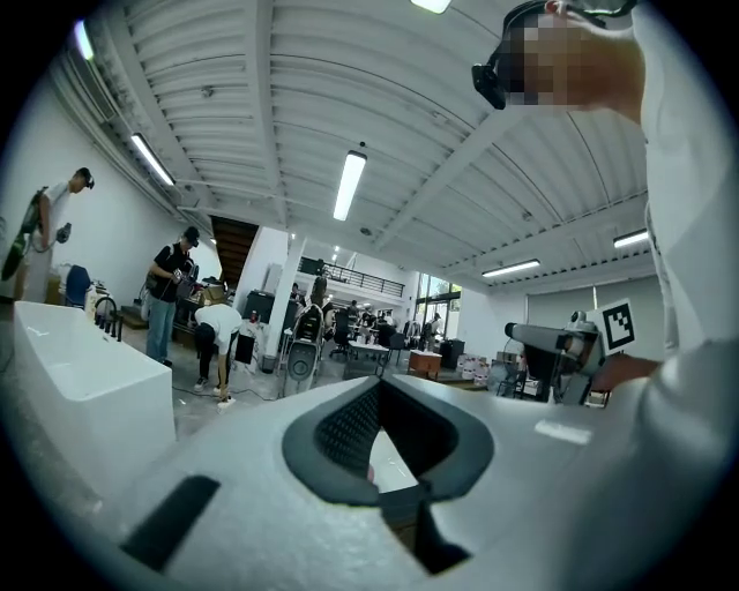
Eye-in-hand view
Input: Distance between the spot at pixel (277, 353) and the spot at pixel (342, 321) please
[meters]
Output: 1.6 metres
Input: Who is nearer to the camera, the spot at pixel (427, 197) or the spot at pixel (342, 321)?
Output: the spot at pixel (427, 197)
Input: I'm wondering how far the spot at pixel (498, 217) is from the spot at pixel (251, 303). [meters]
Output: 4.4 metres
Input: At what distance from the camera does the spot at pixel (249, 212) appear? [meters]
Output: 2.9 metres
